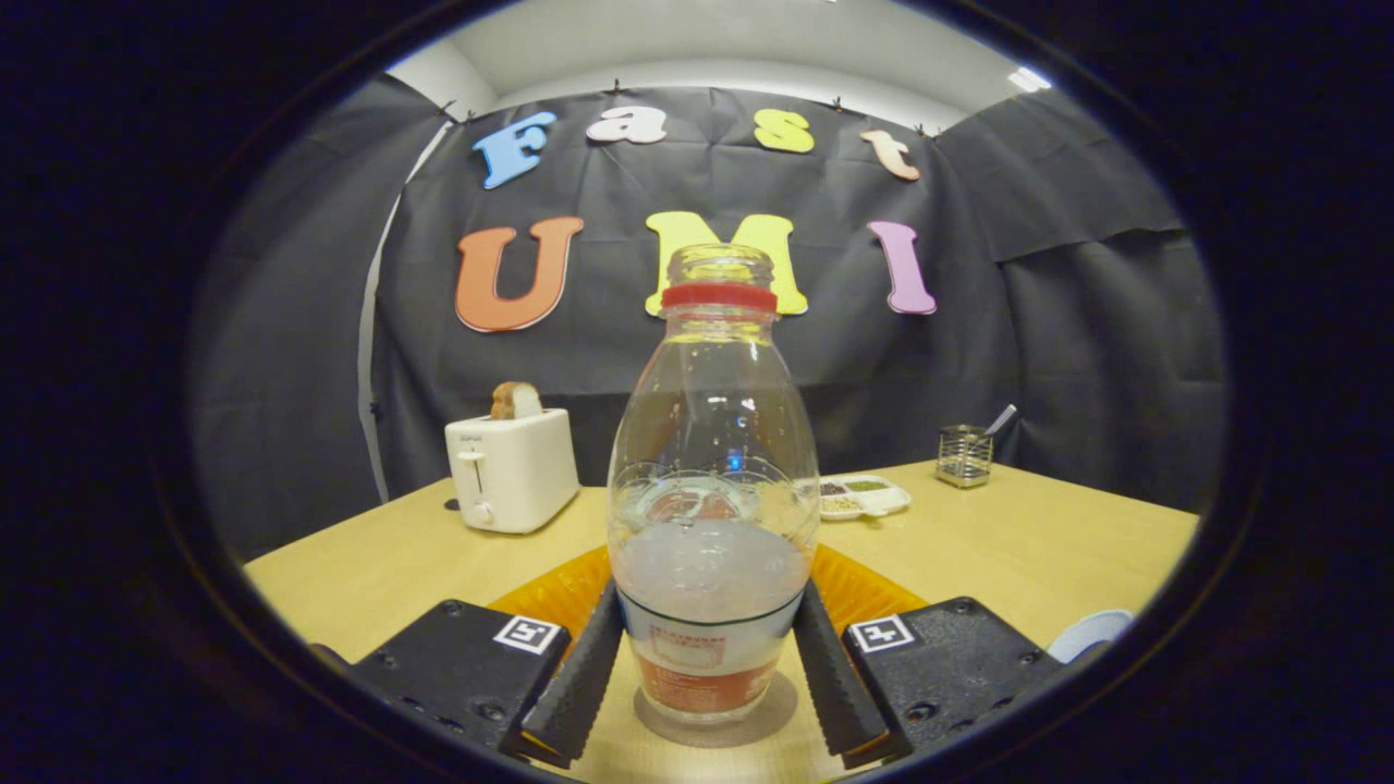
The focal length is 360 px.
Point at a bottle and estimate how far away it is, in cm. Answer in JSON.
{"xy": [713, 458], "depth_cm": 8.5}
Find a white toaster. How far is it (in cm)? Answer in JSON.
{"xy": [510, 453], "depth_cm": 37.0}
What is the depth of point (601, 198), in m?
0.66
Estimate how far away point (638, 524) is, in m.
0.09
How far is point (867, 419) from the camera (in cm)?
71.8
